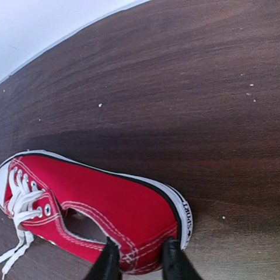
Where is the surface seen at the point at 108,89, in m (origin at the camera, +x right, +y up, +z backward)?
(-0.033, 0.052, -0.199)

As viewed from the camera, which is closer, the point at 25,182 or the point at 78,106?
the point at 25,182

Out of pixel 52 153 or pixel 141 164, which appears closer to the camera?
pixel 141 164

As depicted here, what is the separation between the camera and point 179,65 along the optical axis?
0.543ft

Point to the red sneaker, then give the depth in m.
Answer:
[107,210], 0.099 m

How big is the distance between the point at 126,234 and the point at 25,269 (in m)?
0.256

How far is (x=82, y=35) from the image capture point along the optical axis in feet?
0.821

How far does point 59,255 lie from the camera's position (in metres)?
0.187

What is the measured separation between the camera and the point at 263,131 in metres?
0.123

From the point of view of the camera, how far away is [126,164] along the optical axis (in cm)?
17.0

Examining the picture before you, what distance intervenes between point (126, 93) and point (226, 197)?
0.418 feet

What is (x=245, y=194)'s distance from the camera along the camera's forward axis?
0.120m

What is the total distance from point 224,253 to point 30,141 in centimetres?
26.7

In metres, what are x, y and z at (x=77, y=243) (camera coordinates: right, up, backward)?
(-0.040, -0.066, -0.110)

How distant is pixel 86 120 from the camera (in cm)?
20.4

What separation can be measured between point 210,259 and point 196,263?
11mm

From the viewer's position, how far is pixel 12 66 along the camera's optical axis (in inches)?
14.49

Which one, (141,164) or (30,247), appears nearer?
(141,164)
